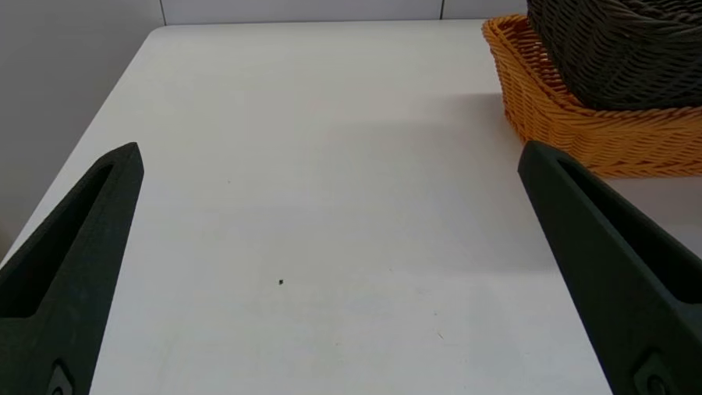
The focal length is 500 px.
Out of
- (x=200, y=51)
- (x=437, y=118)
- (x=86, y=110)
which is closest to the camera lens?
(x=437, y=118)

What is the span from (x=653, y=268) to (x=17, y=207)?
39.53 inches

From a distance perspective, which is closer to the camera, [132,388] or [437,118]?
[132,388]

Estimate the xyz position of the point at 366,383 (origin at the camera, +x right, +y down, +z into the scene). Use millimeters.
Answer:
(8, 112, 311)

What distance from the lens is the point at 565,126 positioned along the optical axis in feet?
1.311

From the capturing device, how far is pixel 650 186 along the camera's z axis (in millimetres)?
463

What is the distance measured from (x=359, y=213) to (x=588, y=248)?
32.4cm

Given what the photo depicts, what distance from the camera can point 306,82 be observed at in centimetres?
57.4

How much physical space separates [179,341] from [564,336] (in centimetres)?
25.1

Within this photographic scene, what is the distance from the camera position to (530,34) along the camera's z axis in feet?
1.669

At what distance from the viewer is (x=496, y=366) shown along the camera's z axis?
1.067 ft

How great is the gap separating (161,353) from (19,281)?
261 millimetres

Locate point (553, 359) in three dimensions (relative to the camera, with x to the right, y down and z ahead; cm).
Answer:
(12.5, 10.1, 33.2)

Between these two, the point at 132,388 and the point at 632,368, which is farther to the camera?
the point at 132,388

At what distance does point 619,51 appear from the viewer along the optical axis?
357mm

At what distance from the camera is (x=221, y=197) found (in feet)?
1.395

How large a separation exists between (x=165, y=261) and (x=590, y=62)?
1.142ft

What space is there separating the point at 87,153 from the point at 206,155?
0.115 metres

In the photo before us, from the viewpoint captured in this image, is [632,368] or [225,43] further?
[225,43]

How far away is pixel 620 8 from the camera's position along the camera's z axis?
337mm

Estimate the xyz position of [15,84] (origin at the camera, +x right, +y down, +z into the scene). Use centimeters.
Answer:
(-49.9, -16.8, 69.4)

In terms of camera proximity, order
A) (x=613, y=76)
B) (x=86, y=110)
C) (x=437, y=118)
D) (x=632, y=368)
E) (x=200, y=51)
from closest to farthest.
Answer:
(x=632, y=368) → (x=613, y=76) → (x=437, y=118) → (x=200, y=51) → (x=86, y=110)

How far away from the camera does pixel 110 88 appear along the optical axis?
71.9cm
